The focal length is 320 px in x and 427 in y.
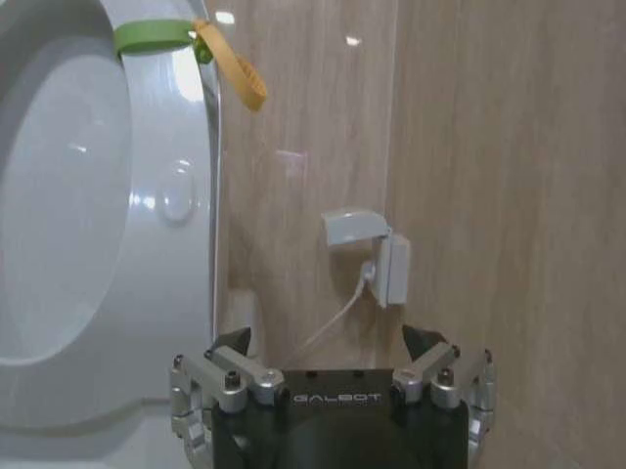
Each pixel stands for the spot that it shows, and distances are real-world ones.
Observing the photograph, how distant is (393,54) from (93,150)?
583 mm

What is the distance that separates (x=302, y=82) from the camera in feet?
2.206

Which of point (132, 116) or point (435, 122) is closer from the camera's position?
point (132, 116)

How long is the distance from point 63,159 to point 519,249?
1.745 feet

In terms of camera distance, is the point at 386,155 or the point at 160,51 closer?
the point at 160,51

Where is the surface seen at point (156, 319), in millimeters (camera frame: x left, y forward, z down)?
(146, 284, 54)

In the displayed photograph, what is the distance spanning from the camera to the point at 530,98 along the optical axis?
351 mm

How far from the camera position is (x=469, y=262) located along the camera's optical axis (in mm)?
449

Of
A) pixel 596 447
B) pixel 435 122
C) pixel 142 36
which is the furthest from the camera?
pixel 435 122

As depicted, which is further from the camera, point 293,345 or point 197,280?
point 293,345

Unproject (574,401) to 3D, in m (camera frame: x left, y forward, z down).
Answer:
(-0.226, 0.282, 0.107)

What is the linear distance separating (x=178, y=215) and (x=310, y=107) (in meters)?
0.437

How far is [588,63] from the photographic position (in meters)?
0.286

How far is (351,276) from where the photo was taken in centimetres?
68.2

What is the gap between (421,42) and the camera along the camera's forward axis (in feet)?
2.055

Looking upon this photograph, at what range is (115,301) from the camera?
0.924ft

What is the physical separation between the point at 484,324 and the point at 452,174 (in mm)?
185

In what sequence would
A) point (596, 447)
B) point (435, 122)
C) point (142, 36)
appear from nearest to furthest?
1. point (596, 447)
2. point (142, 36)
3. point (435, 122)

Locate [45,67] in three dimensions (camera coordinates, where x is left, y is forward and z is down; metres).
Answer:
(0.325, 0.373, -0.153)

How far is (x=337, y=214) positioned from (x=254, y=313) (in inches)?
7.82

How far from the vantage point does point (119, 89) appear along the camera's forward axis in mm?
383

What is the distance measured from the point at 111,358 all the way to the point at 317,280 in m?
0.434

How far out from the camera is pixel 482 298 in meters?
0.416
